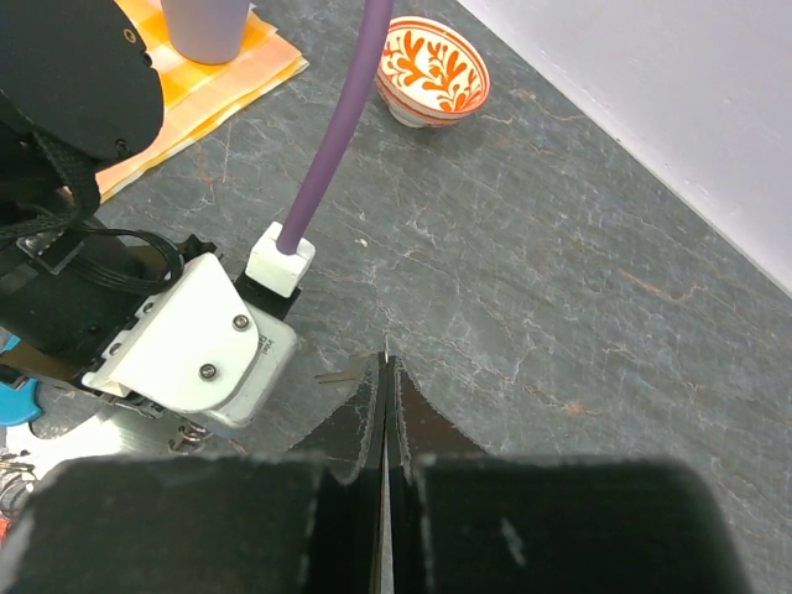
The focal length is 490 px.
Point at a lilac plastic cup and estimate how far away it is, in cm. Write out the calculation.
Location: (204, 27)
Endpoints: (168, 32), (243, 32)
Span in pixels = 243 - 168 = 75 px
True span ~ 6.0 cm
Depth = focal length * true span / span in pixels = 490 * 6.0 / 75 = 39.2 cm
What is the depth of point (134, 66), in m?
0.14
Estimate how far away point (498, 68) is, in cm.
55.7
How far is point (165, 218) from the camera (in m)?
0.36
